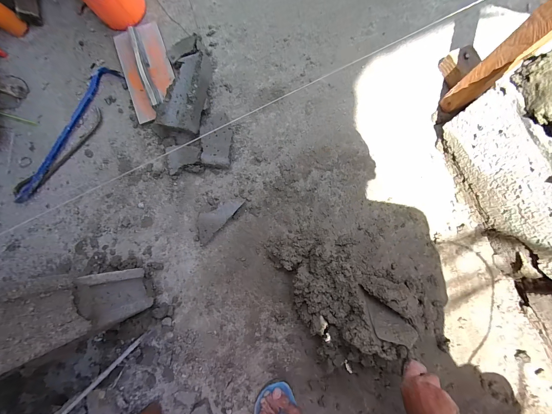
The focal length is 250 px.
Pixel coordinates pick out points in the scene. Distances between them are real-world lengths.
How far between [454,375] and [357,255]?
0.330 meters

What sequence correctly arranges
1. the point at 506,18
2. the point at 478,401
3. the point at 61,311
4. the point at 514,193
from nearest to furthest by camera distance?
the point at 61,311
the point at 514,193
the point at 478,401
the point at 506,18

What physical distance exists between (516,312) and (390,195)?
377mm

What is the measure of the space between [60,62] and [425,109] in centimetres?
110.0

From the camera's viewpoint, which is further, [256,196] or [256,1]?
[256,1]

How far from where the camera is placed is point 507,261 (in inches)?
22.25

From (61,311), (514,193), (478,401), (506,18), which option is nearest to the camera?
(61,311)

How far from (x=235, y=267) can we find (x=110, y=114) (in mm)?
578

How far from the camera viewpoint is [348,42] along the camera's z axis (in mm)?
705

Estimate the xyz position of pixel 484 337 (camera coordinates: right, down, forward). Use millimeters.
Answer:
(473, 297, 570)

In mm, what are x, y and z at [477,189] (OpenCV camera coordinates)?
(456, -39, 568)

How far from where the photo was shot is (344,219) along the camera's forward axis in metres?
0.630

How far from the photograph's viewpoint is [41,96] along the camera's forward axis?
783mm

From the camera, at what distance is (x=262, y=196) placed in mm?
656

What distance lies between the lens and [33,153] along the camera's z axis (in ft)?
2.506

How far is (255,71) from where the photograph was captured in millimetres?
711

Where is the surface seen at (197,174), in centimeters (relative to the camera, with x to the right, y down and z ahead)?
(-21.1, -8.7, 67.4)

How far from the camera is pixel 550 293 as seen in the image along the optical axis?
496mm

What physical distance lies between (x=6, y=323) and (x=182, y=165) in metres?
0.452

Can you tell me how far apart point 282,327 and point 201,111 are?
589 mm

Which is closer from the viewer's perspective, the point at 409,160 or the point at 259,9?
the point at 409,160

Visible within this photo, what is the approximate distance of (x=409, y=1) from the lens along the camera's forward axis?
2.319 ft

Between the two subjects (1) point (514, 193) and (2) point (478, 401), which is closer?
(1) point (514, 193)
